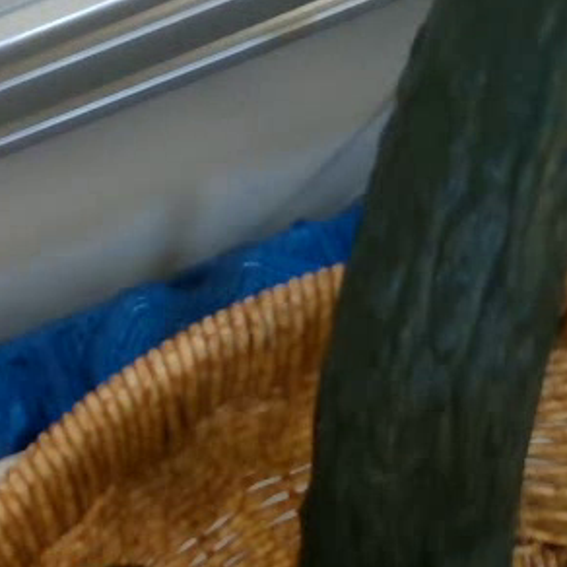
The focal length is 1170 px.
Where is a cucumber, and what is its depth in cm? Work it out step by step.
Location: (465, 334)
Endpoints: (328, 346), (542, 382)
Size in pixels = sqrt((542 - 328)^2 + (382 - 346)^2) = 217 px
Real size ≈ 3.4 cm
Depth = focal length * real size / size in pixels = 1170 * 3.4 / 217 = 18.3 cm
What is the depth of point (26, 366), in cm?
54.2
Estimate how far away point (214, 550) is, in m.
0.252
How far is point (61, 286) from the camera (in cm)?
53.2
